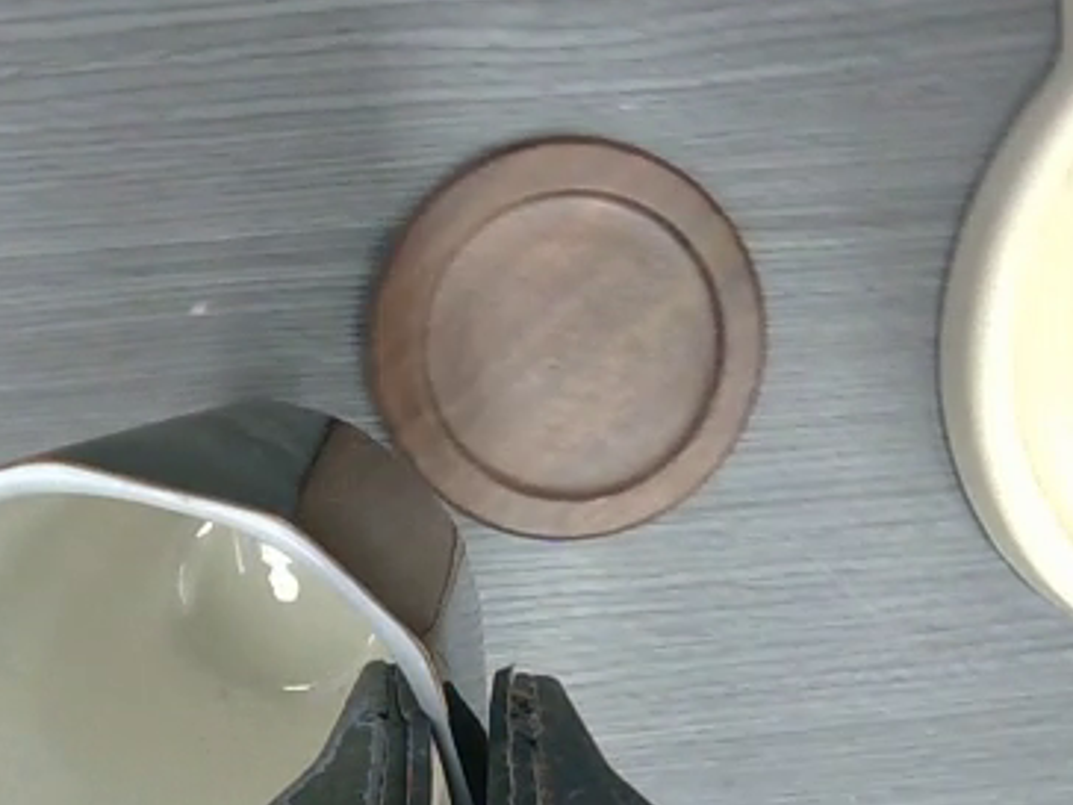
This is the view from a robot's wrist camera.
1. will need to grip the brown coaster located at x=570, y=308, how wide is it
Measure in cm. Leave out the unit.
8.8
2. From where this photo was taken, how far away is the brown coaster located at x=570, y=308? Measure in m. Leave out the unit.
0.260
